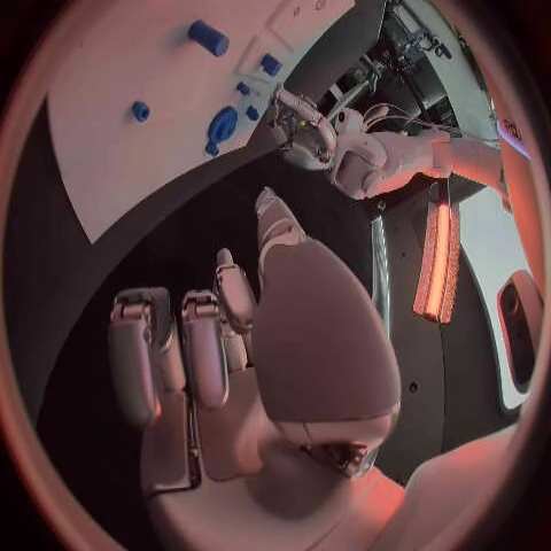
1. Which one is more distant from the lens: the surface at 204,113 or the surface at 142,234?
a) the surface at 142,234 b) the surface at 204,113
a
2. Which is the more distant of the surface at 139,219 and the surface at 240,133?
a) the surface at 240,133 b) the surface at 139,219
a
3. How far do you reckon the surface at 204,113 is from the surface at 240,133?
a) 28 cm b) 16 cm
b
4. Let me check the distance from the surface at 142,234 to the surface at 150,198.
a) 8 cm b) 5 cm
a
